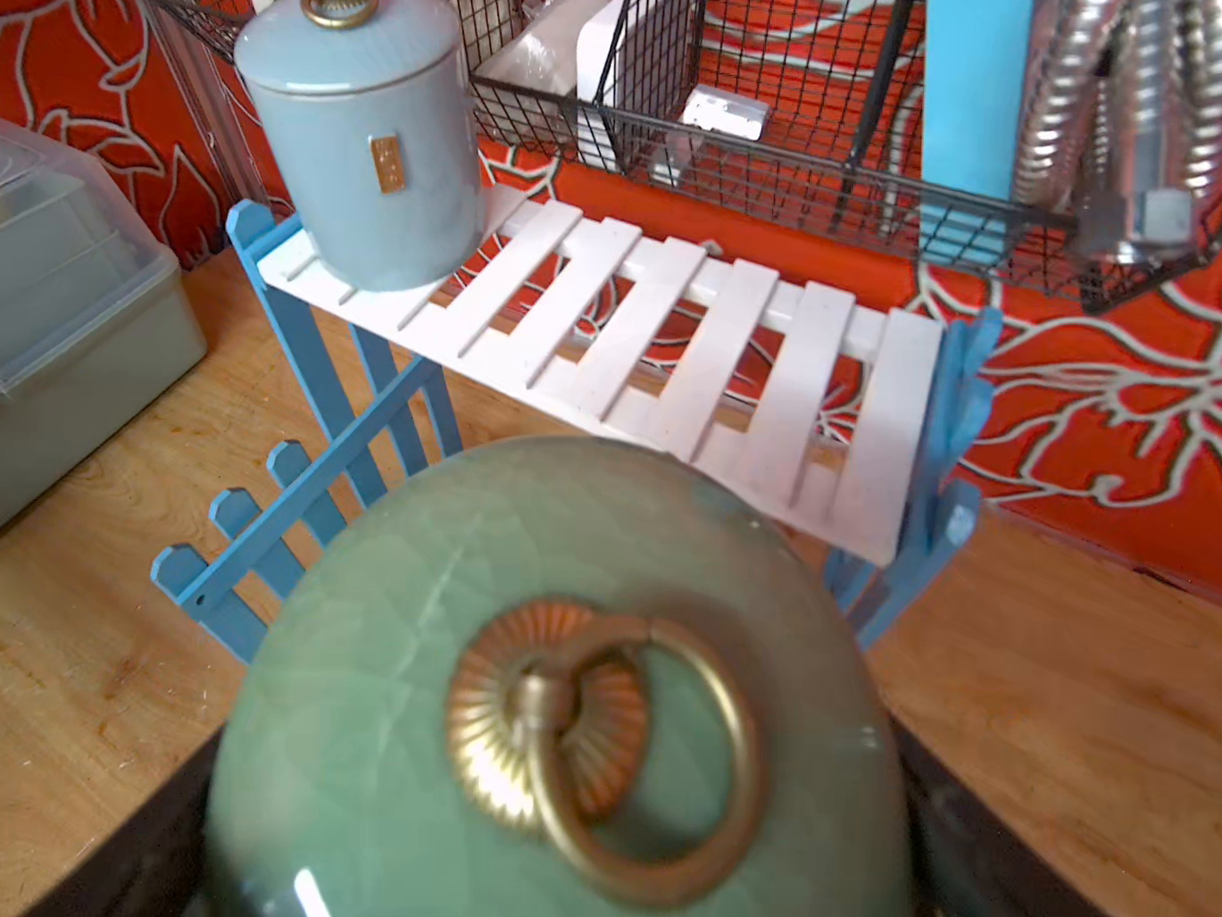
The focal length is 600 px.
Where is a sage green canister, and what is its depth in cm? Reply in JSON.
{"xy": [561, 712], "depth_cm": 5.7}
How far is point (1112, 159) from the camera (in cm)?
16.2
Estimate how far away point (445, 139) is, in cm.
22.3
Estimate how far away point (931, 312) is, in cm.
44.0
